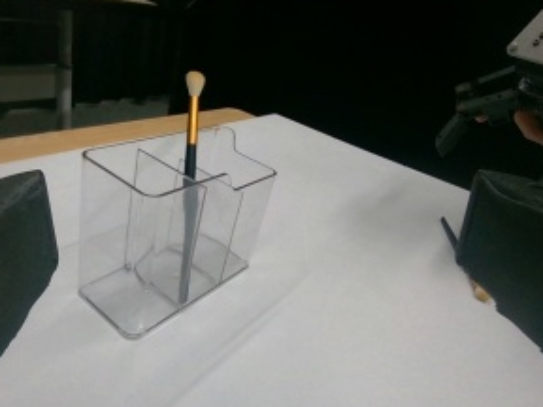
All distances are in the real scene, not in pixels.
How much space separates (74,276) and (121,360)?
0.266 feet

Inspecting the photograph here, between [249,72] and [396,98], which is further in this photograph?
[249,72]

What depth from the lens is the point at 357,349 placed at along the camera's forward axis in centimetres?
29.0

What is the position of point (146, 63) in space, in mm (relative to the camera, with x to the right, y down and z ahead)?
(-831, -930, 2628)

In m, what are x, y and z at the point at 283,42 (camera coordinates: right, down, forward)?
(0.035, -0.497, 1.267)

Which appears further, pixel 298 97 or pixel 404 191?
pixel 298 97

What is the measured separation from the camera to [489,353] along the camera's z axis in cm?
32.5

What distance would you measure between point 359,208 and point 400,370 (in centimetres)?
24.5

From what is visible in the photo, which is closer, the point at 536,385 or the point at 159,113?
the point at 536,385

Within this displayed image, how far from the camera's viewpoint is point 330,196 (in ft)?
1.68

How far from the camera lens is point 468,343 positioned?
32.8 centimetres

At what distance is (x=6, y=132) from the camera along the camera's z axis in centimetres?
185.8

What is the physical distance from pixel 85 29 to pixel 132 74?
0.44 meters

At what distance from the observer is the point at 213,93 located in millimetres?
1509

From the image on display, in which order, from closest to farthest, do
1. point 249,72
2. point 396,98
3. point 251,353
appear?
1. point 251,353
2. point 396,98
3. point 249,72

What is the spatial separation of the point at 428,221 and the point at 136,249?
402mm

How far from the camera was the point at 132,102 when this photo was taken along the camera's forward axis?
2.70 metres

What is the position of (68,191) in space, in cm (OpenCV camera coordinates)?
(-19.2, -1.2, 37.0)

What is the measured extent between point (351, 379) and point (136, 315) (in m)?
0.14

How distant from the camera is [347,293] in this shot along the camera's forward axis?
34.6 cm

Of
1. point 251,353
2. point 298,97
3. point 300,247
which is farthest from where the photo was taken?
point 298,97

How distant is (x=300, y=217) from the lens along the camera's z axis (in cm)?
44.2

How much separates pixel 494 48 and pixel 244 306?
34.39 inches
